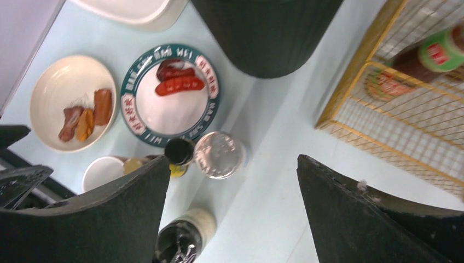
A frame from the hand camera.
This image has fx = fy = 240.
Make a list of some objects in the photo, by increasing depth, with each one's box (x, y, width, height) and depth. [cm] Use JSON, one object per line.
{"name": "brown bottle", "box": [368, 22, 96, 79], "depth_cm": 24.4}
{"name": "black bin", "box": [192, 0, 151, 78], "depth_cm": 26.5}
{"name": "gold wire rack", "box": [317, 0, 147, 198], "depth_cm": 38.1}
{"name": "white cup", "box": [82, 156, 45, 36], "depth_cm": 38.4}
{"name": "red sausage", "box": [155, 76, 50, 20], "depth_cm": 42.8}
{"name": "red sausage", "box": [158, 67, 37, 15], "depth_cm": 43.9}
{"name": "green rimmed plate", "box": [120, 44, 100, 103], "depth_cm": 45.7}
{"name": "brown food piece", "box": [94, 89, 19, 36], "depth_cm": 46.3}
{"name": "brown food piece", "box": [76, 108, 19, 33], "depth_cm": 46.5}
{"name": "brown food piece", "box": [59, 106, 25, 36], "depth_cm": 47.8}
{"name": "beige plate", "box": [30, 55, 87, 97], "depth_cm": 49.6}

